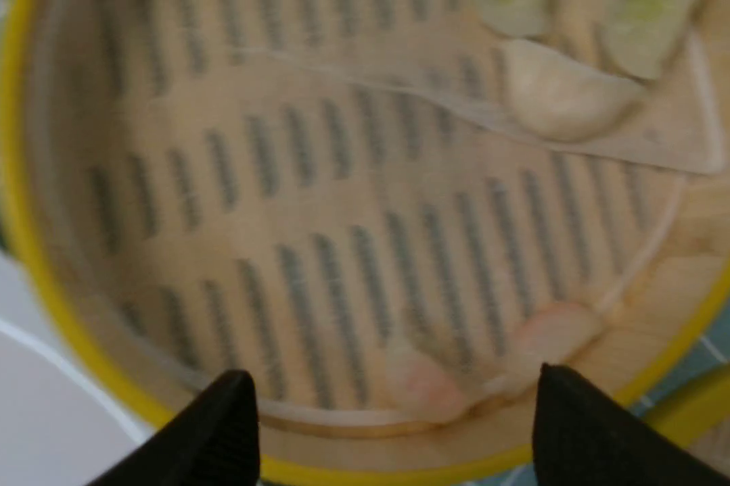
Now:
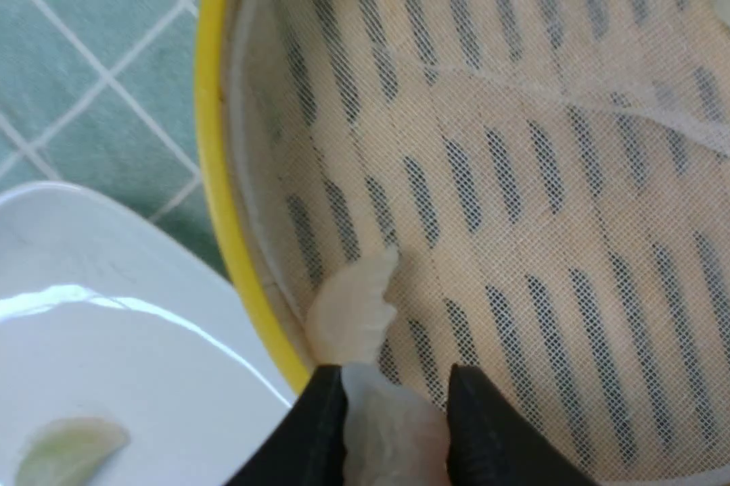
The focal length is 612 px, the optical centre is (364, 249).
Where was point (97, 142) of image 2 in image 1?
out of view
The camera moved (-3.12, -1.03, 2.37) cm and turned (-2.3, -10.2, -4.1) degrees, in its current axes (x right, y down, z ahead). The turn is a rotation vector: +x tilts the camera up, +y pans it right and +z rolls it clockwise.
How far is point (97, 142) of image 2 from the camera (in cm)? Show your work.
In image 1: out of view, so can't triangulate
Depth ≈ 19.2 cm
